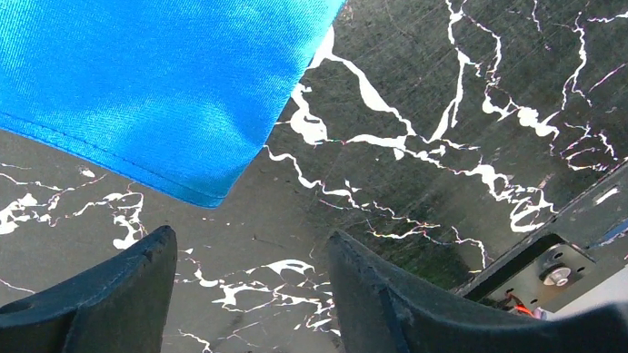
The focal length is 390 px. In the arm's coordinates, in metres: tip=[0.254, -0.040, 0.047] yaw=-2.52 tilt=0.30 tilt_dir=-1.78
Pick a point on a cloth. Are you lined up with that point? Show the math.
Cloth: pixel (131, 63)
Spot straight below the gripper: (234, 181)
Offset right in the image ≈ -0.034 m
Offset up in the image ≈ 0.057 m
Image right, in the arm's axes = (cos(yaw), sin(yaw)) = (cos(-2.52), sin(-2.52)) = (-0.813, -0.582)
Image up, in the arm's axes = (-sin(yaw), cos(yaw)) = (0.582, -0.813)
Move = offset right · image right + offset up · image up = -0.034 · (-0.813, -0.582) + 0.057 · (0.582, -0.813) = (0.061, -0.027) m
Target = tip + move = (0.254, -0.040) + (0.061, -0.027) = (0.315, -0.067) m
Length of the move = √(0.061² + (-0.027)²) = 0.067 m
Lined up (within 0.02 m)? 0.067 ≥ 0.02, so no
